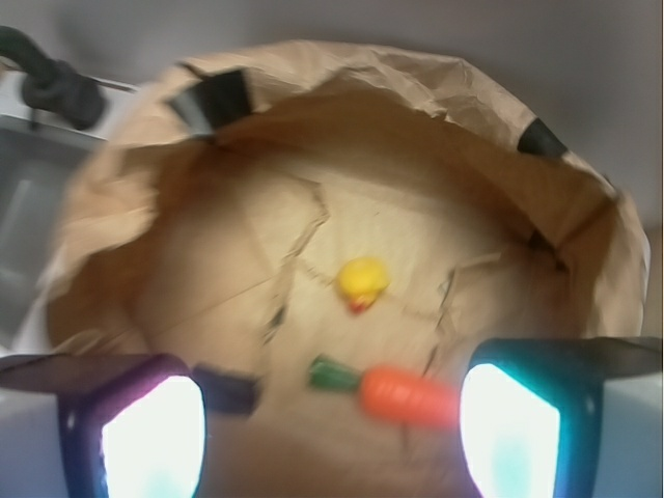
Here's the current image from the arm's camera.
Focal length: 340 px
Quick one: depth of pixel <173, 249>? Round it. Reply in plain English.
Pixel <173, 249> lies at roughly 10in from the camera.

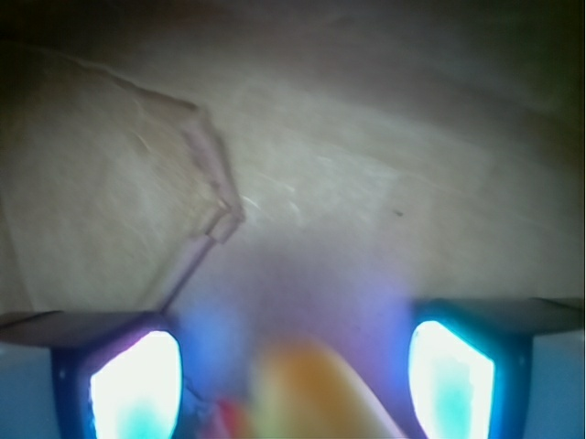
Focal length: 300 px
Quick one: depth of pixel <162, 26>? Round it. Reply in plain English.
Pixel <162, 26> lies at roughly 3in from the camera.

